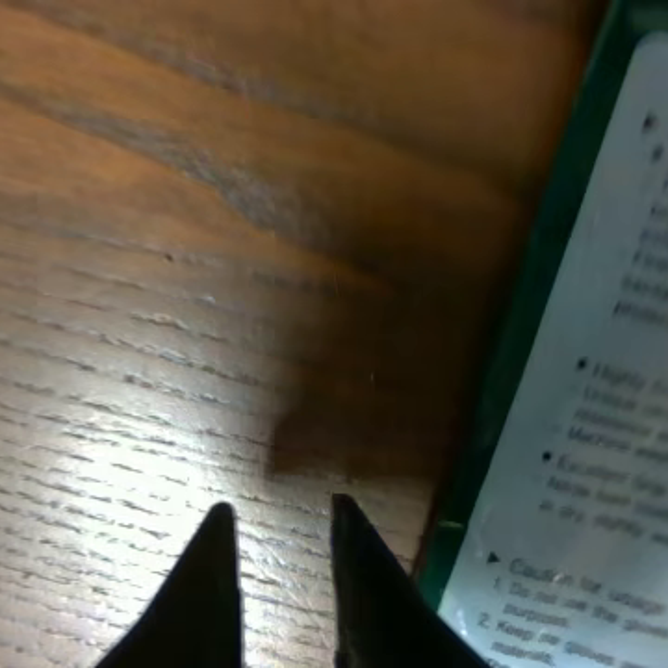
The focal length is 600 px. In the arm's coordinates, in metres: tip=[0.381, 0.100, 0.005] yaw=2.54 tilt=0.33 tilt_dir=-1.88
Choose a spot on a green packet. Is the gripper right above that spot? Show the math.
Green packet: pixel (648, 544)
Where the gripper would land: (277, 510)
Offset right in the image ~ 0.065 m
Offset up in the image ~ -0.003 m
Image right, in the arm's axes = (cos(yaw), sin(yaw)) = (cos(2.54), sin(2.54)) = (-0.824, 0.566)
Image up, in the arm's axes = (-sin(yaw), cos(yaw)) = (-0.566, -0.824)
Move = offset right * image right + offset up * image up = 0.065 * (-0.824, 0.566) + (-0.003) * (-0.566, -0.824) = (-0.052, 0.039) m
New position = tip + move = (0.381, 0.100) + (-0.052, 0.039) = (0.329, 0.139) m
Distance to move = sqrt((-0.052)**2 + 0.039**2) = 0.065 m
Lined up (within 0.02 m)? 0.065 >= 0.02, so no
